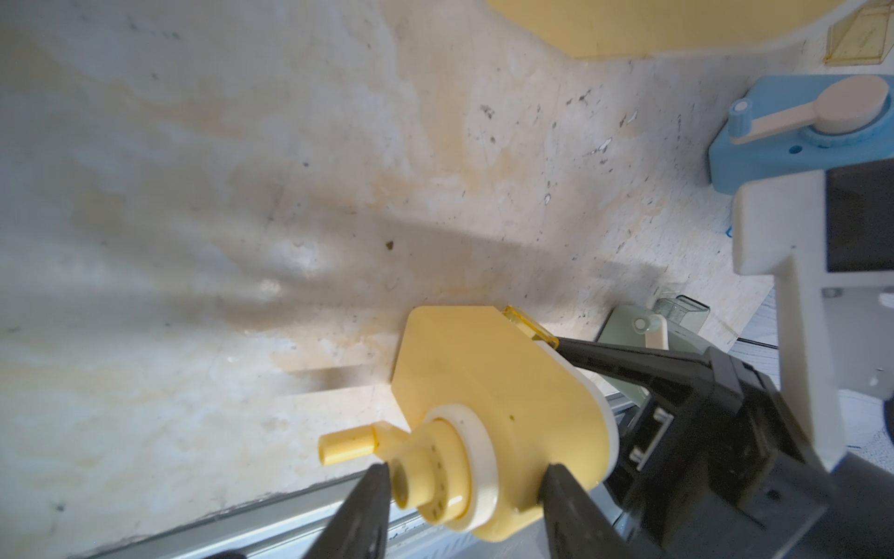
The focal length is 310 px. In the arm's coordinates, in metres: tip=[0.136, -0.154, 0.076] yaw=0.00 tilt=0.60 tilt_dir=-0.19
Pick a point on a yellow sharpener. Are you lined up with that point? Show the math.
Yellow sharpener: pixel (484, 377)
Spot straight below the gripper: (452, 465)
Gap right in the image ≈ 0.021 m
Gap up in the image ≈ 0.012 m
Image right, in the arm's axes = (cos(yaw), sin(yaw)) = (cos(0.00), sin(0.00)) = (1.000, 0.000)
Image up, in the arm's axes = (-sin(yaw), cos(yaw)) = (0.000, 1.000)
Move = gap right · image right + gap up · image up = 0.021 · (1.000, 0.000) + 0.012 · (0.000, 1.000) = (0.021, 0.012) m
Target = tip + move = (0.136, -0.154) + (0.021, 0.012) = (0.157, -0.142) m
Distance to move = √(0.021² + 0.012²) = 0.024 m
Lined up (within 0.02 m)? 0.024 ≥ 0.02, so no
